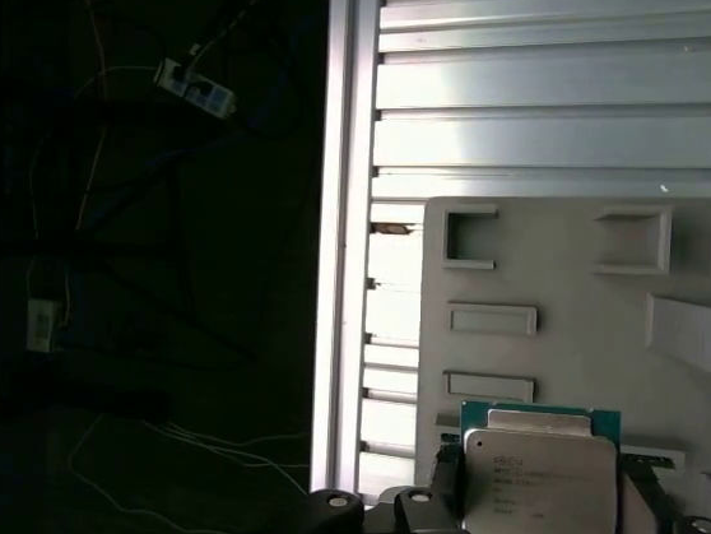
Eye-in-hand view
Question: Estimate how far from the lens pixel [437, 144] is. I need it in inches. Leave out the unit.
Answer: 13.6

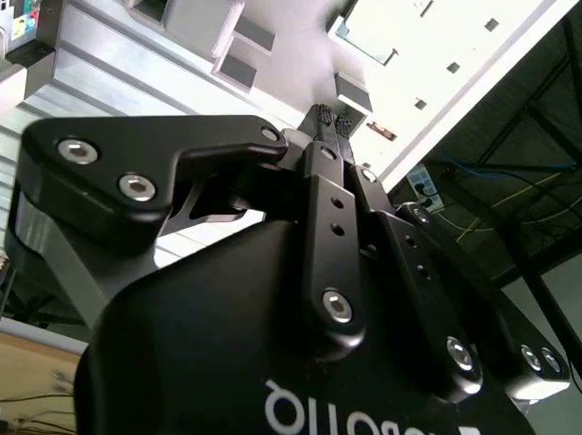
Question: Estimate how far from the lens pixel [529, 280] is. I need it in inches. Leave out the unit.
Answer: 48.5

